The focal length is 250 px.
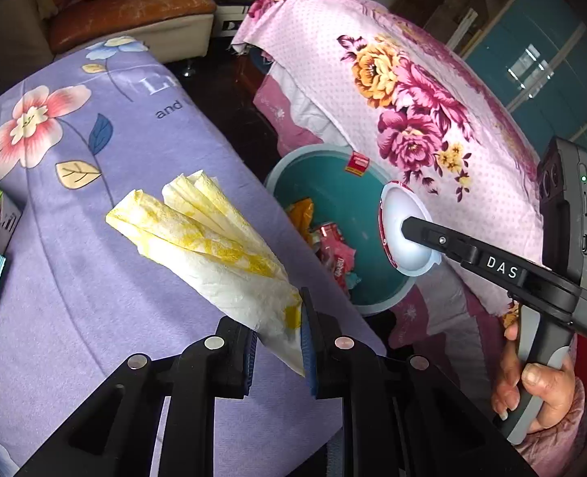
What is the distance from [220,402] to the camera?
13.6 centimetres

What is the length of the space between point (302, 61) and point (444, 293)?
0.57 m

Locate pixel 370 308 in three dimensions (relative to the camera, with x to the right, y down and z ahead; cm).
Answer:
(8.7, 7.8, 26.1)

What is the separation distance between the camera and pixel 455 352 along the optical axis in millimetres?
442

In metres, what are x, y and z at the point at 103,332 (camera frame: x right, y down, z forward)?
(-0.126, 0.065, 0.123)

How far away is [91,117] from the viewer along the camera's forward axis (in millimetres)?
172

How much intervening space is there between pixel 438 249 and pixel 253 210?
147 mm

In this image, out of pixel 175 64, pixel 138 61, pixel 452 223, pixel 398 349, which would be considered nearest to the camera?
pixel 138 61

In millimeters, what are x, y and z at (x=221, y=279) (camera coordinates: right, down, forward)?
(-25, 14, 83)

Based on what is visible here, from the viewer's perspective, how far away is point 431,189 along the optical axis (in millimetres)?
388

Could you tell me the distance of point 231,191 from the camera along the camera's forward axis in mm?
196

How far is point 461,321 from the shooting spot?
0.39 metres

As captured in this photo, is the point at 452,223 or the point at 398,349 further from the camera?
the point at 398,349

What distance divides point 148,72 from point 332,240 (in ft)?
1.27

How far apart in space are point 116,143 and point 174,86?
0.10 metres

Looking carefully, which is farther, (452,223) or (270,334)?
(452,223)

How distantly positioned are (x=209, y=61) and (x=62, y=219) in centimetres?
126.0

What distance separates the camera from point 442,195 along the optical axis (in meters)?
0.38

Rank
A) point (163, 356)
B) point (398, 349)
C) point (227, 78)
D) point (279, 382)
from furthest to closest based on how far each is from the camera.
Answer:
point (227, 78), point (398, 349), point (279, 382), point (163, 356)

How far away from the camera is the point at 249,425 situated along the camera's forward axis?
13.5 cm

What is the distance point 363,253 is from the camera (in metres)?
0.44

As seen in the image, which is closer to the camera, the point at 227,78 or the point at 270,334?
the point at 270,334

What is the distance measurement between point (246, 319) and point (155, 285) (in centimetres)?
10.0
